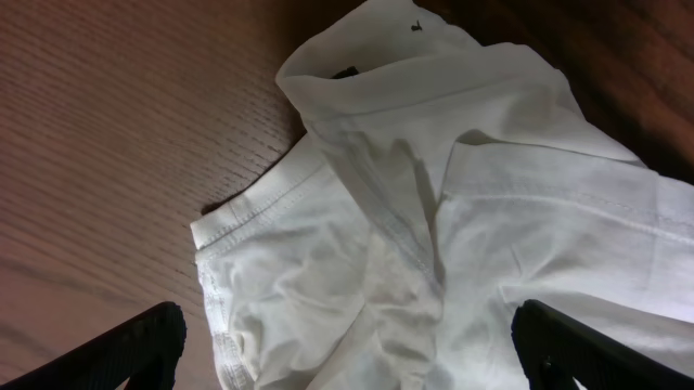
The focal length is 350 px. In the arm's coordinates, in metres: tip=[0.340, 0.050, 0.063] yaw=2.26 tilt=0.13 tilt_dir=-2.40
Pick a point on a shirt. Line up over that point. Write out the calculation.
Shirt: at (466, 195)
Where the gripper would land: (349, 220)
Offset right in the image ≈ 0.047 m
Offset up in the image ≈ 0.019 m
Image right, in the arm's axes = (cos(yaw), sin(yaw)) = (cos(2.26), sin(2.26)) = (-0.636, 0.772)
Image up, in the arm's axes = (-sin(yaw), cos(yaw)) = (-0.772, -0.636)
Move = offset right × image right + offset up × image up = 0.047 × (-0.636, 0.772) + 0.019 × (-0.772, -0.636) = (-0.045, 0.024) m
Goal = tip + move = (0.340, 0.050) + (-0.045, 0.024) = (0.295, 0.074) m
Distance to move = √((-0.045)² + 0.024²) = 0.051 m
Lined up before moving (within 0.02 m)? 0.051 ≥ 0.02, so no
